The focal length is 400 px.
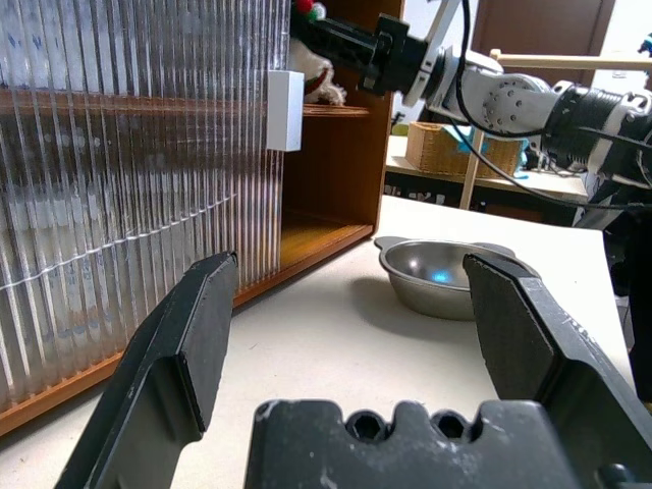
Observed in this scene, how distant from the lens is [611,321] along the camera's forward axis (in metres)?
0.365

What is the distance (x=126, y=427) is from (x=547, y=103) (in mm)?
386

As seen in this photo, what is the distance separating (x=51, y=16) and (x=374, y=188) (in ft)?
1.311

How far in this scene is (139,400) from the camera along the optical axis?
0.062 metres

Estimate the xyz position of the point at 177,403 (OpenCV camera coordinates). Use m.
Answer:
(-0.026, 0.028, 0.071)

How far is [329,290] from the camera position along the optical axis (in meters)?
0.389

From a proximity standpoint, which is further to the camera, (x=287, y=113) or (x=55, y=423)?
(x=287, y=113)

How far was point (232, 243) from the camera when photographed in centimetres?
31.8

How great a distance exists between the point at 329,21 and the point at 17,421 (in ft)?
1.213

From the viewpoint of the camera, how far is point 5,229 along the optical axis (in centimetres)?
18.4

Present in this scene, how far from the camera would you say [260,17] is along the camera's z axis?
291 mm

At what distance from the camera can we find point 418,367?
0.280 m

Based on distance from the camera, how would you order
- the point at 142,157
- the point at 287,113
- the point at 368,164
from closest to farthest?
1. the point at 142,157
2. the point at 287,113
3. the point at 368,164

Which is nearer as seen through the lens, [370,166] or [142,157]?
[142,157]

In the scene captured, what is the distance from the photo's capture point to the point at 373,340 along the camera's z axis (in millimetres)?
310

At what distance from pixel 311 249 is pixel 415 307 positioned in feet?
0.444

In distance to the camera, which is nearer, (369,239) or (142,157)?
(142,157)

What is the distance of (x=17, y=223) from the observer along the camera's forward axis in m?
0.188

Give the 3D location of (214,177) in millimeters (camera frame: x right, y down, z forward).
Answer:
(-79, -49, 286)

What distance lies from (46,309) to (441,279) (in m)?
0.338

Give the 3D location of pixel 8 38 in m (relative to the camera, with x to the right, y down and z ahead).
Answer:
(-0.138, -0.091, 0.171)

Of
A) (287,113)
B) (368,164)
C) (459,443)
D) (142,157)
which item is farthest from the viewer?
(368,164)

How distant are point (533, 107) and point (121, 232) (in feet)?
1.122
